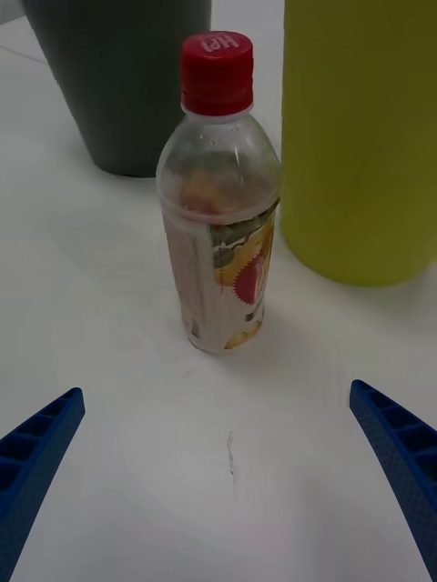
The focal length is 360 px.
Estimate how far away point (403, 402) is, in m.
0.258
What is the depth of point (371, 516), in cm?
21.4
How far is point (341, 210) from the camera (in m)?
0.266
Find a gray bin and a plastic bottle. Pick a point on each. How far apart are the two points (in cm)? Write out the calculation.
Gray bin: pixel (117, 82), depth ≈ 33.8 cm
Plastic bottle: pixel (219, 236), depth ≈ 18.1 cm
Gap across the image ≈ 19.8 cm
Depth gap = 33.8 - 18.1 = 15.7 cm
Distance = √(gap across the image² + depth gap²) = √(19.8² + 15.7²) = 25.3 cm
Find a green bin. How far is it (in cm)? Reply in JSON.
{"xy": [360, 136], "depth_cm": 21.7}
